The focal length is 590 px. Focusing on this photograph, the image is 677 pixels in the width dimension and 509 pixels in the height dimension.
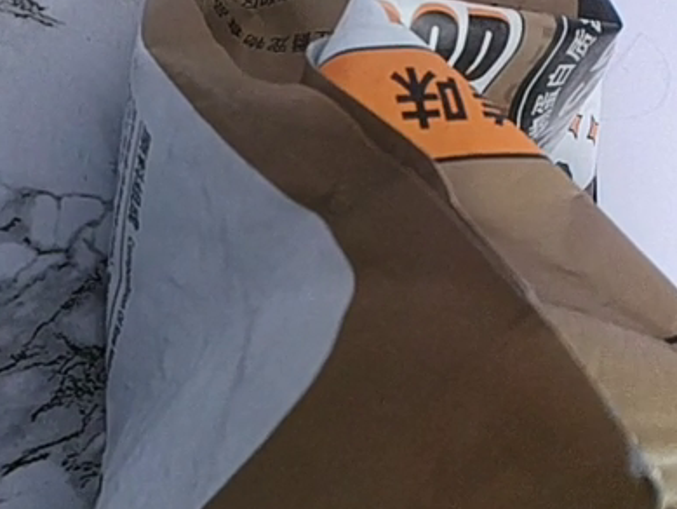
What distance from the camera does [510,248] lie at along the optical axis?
0.248ft

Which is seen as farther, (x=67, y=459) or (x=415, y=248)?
(x=67, y=459)

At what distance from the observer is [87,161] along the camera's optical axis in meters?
0.13

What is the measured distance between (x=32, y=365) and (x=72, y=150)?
0.166ft

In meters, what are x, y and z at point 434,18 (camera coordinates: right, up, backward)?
(0.019, 0.045, -0.106)

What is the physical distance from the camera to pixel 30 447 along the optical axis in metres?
0.11

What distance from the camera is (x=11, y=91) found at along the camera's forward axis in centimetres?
11.0

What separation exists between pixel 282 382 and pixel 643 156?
694 millimetres

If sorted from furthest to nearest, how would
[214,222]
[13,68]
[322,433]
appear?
1. [13,68]
2. [214,222]
3. [322,433]

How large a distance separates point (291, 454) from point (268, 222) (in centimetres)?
3.2

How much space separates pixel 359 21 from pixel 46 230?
3.10 inches

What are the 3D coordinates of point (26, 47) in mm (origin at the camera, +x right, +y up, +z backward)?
(-69, 49, -115)

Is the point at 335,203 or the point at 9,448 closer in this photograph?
the point at 335,203

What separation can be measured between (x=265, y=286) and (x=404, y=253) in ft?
0.07

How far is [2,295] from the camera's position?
0.346 feet

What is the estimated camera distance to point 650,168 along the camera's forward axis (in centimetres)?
63.3

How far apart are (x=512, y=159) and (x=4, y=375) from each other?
10.2 centimetres

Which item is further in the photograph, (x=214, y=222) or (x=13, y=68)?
(x=13, y=68)

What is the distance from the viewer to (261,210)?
0.08 meters

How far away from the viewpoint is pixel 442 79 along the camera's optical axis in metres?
0.09

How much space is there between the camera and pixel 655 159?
2.071 ft

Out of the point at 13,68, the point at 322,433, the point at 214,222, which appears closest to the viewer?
the point at 322,433

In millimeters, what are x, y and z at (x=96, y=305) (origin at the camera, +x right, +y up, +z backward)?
(-57, -11, -130)
